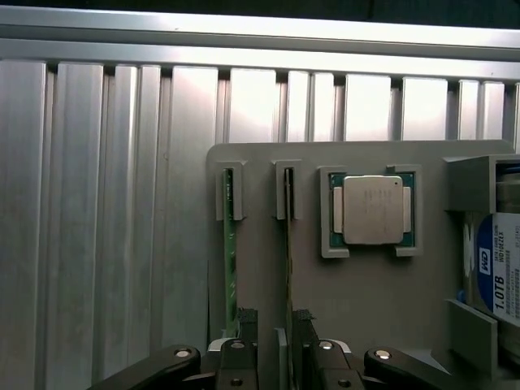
In reality, the processor chip is 3.8cm wide.
